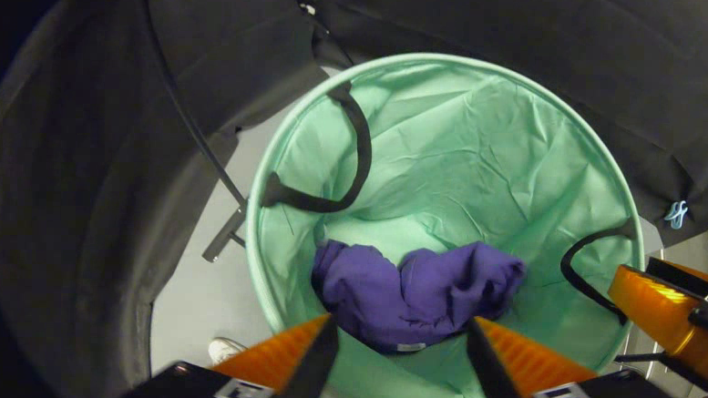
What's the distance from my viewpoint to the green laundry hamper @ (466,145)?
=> Along the camera's viewing axis, the green laundry hamper @ (466,145) is 35.7 cm out.
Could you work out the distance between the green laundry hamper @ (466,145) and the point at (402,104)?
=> The direct distance between the green laundry hamper @ (466,145) and the point at (402,104) works out to 12.4 cm.
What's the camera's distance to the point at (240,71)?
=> The z-distance from the camera to the point at (240,71) is 62.1 cm.
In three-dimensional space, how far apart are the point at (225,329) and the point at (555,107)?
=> The direct distance between the point at (225,329) and the point at (555,107) works out to 68.5 cm.
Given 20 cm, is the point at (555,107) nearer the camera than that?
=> No.
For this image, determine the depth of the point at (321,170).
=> The camera is separated from the point at (321,170) by 24.3 cm.
